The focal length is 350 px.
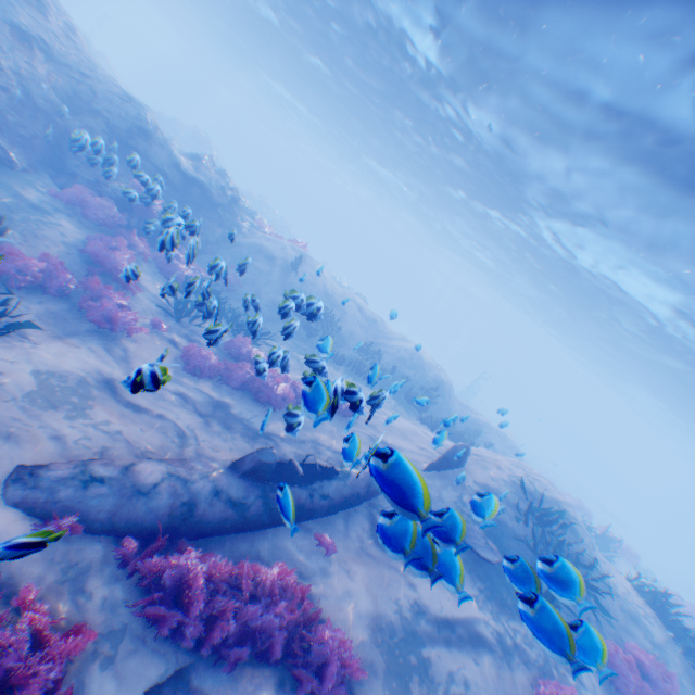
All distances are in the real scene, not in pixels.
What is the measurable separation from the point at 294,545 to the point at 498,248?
2885 centimetres

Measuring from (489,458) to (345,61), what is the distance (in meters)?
21.7

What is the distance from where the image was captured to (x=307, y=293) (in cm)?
1811

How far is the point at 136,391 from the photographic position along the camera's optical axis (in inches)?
105

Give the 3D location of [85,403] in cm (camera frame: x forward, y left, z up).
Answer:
(643, 485, -103)

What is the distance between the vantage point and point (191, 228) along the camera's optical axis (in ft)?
25.8

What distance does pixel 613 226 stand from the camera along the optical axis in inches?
580

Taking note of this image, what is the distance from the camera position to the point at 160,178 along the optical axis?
994 centimetres

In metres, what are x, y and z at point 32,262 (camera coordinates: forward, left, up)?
(7.82, 7.10, 1.92)

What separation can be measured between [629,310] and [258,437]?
23202mm

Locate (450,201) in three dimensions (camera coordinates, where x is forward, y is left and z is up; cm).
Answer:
(2758, -814, 1159)

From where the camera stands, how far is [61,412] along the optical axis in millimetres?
5988

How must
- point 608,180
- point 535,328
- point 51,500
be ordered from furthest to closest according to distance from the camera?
point 535,328
point 608,180
point 51,500

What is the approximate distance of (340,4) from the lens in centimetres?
1504

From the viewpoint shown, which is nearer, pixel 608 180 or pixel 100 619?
pixel 100 619

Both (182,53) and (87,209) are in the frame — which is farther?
(182,53)

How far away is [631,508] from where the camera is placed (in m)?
79.7

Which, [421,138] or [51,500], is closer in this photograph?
[51,500]

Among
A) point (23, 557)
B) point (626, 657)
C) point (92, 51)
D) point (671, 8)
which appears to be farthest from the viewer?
point (92, 51)

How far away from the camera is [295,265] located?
17.7m

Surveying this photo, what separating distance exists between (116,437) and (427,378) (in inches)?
584

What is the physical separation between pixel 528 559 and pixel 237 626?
784 centimetres

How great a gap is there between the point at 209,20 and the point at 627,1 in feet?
128
